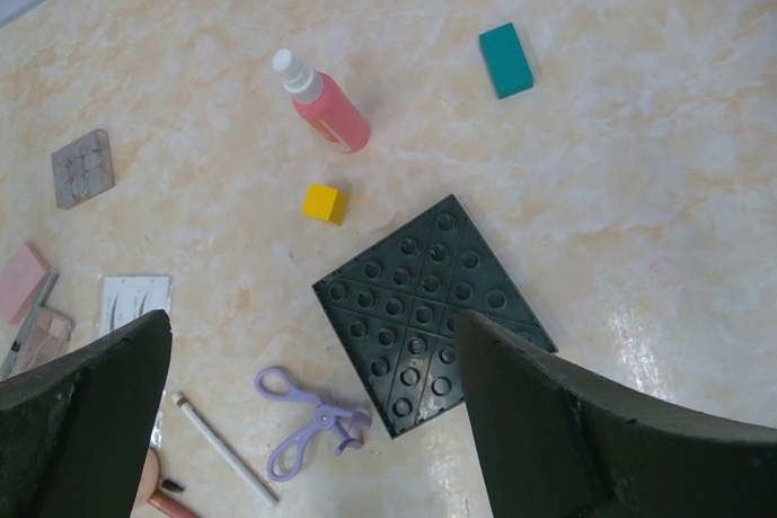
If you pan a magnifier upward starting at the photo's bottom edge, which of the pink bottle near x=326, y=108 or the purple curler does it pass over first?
The purple curler.
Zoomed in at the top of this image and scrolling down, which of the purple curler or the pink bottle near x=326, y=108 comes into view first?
The pink bottle.
